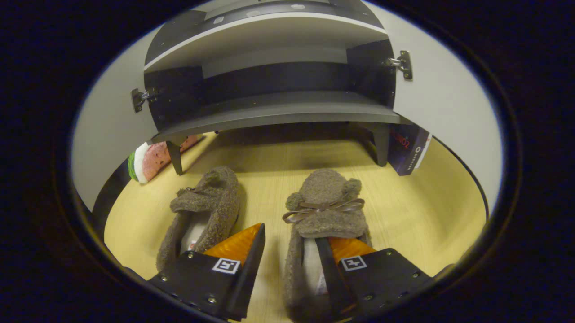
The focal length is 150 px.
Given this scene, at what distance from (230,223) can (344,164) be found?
0.225 m

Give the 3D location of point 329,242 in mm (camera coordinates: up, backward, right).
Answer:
(-71, -97, 34)

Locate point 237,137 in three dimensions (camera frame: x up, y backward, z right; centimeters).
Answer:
(9.1, -40.3, -15.0)

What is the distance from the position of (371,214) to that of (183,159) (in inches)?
18.54

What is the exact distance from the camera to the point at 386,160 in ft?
0.775

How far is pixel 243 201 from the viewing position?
21.1cm

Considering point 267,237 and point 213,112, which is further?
point 213,112

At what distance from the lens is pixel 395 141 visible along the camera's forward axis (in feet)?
0.717

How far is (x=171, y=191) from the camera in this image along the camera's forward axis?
9.28 inches

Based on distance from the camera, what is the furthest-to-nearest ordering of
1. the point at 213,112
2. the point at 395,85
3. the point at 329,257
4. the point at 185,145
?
the point at 185,145
the point at 213,112
the point at 395,85
the point at 329,257

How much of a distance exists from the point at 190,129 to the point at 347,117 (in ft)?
0.796

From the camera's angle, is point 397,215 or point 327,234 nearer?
point 327,234

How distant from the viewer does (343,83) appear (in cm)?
36.5

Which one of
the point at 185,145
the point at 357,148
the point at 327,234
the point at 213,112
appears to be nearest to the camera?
the point at 327,234

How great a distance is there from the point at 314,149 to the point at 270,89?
0.877ft

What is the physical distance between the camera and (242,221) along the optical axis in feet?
0.589

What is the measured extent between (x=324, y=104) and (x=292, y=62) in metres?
0.272

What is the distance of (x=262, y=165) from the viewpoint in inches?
11.03

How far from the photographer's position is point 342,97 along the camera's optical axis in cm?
27.0

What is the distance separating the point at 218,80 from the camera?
1.184 ft

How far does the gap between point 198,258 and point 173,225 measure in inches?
4.10

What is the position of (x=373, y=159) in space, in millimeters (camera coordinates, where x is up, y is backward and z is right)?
(12, -264, 178)

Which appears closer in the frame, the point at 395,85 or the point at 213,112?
the point at 395,85
